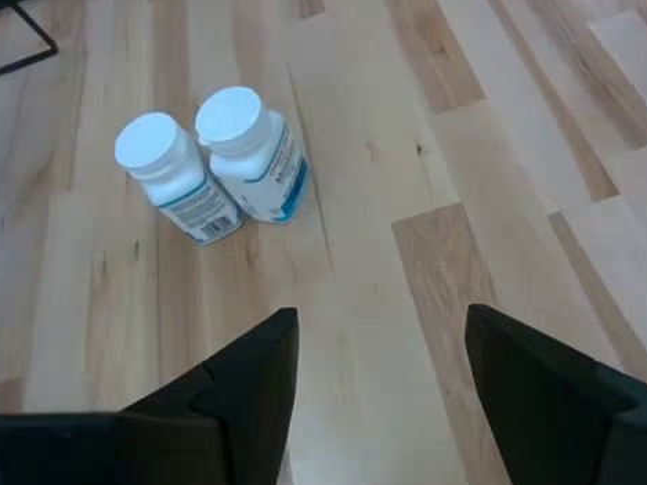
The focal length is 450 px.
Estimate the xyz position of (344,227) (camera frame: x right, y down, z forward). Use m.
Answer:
(0.014, -0.010, 0.292)

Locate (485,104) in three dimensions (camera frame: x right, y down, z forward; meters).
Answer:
(0.113, -0.096, 0.307)

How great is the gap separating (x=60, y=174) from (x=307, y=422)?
0.992ft

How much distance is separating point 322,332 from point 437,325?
66mm

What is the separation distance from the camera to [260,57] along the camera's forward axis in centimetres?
39.0

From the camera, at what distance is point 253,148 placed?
0.25 m

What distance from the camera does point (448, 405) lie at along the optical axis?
0.747 ft

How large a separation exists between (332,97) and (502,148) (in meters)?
0.13

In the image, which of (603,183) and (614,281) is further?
(603,183)

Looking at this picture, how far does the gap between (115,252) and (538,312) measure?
0.29 meters

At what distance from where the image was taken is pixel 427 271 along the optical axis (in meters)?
0.26

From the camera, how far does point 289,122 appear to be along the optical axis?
0.35 m

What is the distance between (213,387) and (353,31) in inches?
14.52

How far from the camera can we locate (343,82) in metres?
0.35

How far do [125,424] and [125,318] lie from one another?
0.962ft

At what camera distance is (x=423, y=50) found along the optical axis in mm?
344

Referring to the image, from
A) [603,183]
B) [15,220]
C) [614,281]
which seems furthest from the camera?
[15,220]

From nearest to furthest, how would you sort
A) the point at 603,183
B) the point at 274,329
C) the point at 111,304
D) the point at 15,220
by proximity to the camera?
the point at 274,329 → the point at 603,183 → the point at 111,304 → the point at 15,220

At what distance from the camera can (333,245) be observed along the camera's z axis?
28.8cm

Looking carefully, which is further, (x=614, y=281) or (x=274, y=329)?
(x=614, y=281)

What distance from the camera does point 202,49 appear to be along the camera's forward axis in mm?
416

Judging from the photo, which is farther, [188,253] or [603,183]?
[188,253]

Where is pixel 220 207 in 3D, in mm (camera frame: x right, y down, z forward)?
(-66, -22, 291)
